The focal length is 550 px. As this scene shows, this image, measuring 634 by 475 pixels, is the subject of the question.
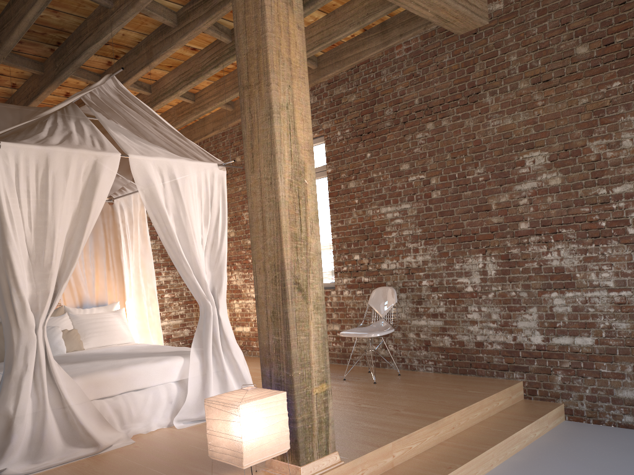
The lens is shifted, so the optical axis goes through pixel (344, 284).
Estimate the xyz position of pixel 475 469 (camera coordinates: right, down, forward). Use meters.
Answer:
(0.85, 1.19, 3.52)

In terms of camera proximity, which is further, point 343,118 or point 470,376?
point 343,118

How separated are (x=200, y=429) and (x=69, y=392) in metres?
0.95

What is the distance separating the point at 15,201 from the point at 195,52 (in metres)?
2.97

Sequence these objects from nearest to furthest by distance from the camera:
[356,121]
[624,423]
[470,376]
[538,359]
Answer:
[624,423] → [538,359] → [470,376] → [356,121]

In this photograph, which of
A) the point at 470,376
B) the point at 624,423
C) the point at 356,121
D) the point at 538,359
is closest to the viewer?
the point at 624,423

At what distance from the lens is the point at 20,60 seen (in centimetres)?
535

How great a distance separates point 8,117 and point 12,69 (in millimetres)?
1870

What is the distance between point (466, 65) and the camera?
16.4 feet

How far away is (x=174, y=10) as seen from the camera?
16.0ft

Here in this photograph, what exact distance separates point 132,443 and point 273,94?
260 centimetres

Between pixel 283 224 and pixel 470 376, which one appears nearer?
pixel 283 224

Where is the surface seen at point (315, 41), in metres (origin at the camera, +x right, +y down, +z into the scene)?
(-0.29, -2.40, 5.38)

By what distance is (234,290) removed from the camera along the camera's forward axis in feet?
25.2

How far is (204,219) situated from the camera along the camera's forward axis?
459 cm

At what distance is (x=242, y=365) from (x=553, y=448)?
2553 mm

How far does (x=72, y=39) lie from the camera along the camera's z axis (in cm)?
506

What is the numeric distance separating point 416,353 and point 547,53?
298 cm

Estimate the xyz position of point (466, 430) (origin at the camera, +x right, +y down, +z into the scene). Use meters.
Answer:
(0.92, 1.09, 4.09)

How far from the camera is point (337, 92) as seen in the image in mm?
6093

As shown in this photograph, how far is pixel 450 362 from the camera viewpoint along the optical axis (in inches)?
211

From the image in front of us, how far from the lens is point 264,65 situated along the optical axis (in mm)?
2916
